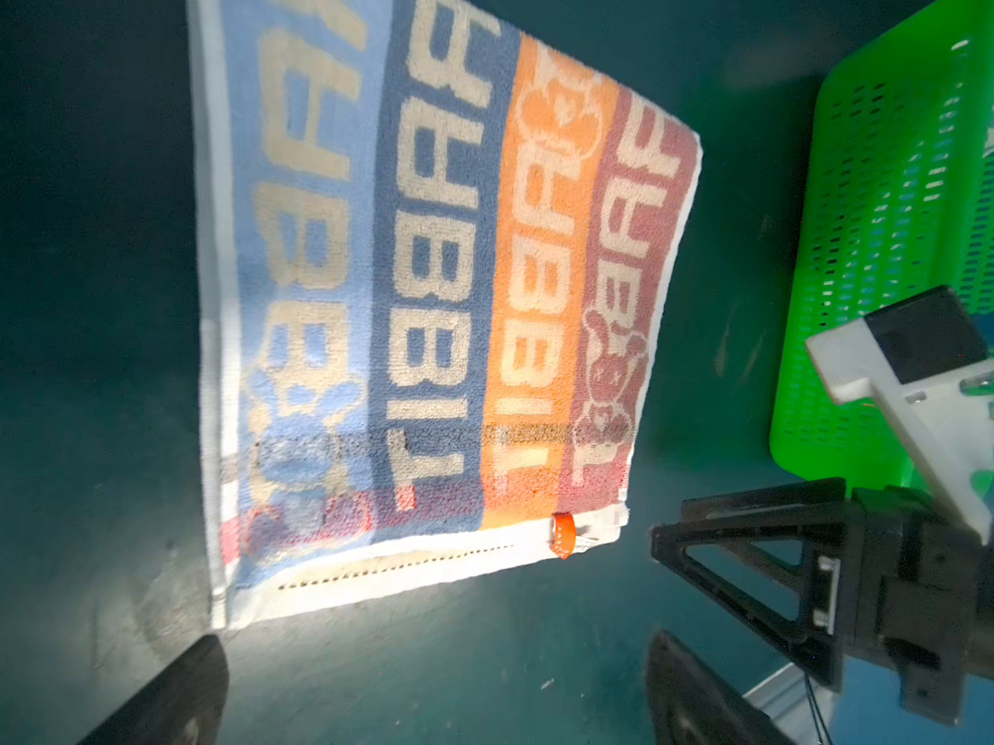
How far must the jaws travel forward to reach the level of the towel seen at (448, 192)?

140 millimetres.

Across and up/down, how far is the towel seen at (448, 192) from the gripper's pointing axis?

Right: 8 millimetres and up: 76 millimetres.

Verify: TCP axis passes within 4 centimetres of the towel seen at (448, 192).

No.

